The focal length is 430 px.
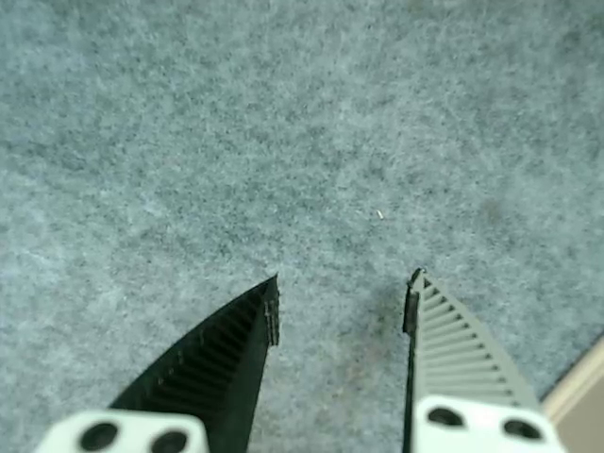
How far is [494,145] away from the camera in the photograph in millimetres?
128

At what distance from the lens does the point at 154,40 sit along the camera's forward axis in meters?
0.12

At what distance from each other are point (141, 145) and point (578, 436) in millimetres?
163

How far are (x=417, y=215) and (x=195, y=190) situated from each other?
0.07 meters

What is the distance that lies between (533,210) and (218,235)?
3.84 inches

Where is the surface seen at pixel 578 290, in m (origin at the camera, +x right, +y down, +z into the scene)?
(0.090, 0.020, 0.139)

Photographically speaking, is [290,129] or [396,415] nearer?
[290,129]

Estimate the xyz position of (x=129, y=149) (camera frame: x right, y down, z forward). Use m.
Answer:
(-0.050, -0.023, 0.125)

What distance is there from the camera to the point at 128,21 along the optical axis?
118 mm

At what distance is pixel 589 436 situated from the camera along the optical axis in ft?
0.43

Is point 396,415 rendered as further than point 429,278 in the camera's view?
Yes

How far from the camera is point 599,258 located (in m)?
0.14

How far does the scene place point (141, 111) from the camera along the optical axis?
12.3 cm

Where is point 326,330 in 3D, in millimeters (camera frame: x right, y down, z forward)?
(8, 33, 138)

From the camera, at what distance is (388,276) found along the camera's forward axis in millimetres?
135

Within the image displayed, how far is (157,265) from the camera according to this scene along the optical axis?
13.2cm

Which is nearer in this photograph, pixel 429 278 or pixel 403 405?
pixel 429 278

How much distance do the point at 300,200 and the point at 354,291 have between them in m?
0.03

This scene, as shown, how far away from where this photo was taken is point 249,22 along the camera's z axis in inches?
4.67

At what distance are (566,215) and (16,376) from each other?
0.18m
